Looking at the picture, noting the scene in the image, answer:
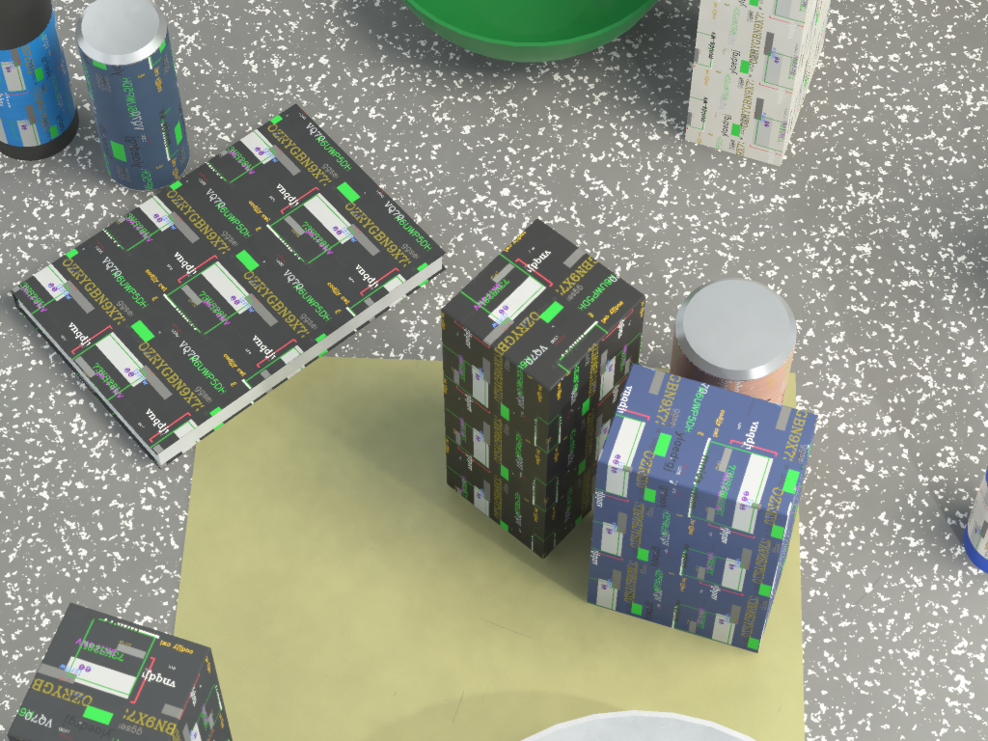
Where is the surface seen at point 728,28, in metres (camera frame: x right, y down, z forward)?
(0.138, -0.201, 1.447)

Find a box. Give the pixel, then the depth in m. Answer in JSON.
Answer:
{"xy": [535, 382], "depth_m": 1.242}

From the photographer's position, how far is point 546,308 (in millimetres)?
1262

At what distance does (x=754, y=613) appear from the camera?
132.9 centimetres

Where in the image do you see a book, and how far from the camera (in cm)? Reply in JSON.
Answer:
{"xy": [228, 284], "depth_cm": 147.5}

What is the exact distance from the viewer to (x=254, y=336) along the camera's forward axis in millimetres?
1456

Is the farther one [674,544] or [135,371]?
[135,371]

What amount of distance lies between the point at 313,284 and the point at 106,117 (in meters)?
0.16

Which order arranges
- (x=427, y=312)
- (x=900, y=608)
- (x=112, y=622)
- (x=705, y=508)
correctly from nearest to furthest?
(x=112, y=622), (x=705, y=508), (x=900, y=608), (x=427, y=312)

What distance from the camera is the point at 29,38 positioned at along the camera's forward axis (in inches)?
57.07

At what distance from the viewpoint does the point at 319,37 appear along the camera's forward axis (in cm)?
159.5

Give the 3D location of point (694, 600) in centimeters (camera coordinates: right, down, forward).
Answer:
(10.9, 12.5, 134.0)

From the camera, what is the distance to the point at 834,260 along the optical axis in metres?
1.50

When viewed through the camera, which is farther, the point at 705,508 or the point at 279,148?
the point at 279,148

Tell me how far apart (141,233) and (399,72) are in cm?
20.6

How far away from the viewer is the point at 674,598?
1.34m

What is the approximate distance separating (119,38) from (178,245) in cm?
13.6

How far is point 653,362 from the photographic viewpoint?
146.8 centimetres

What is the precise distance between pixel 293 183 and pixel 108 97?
13.0 centimetres
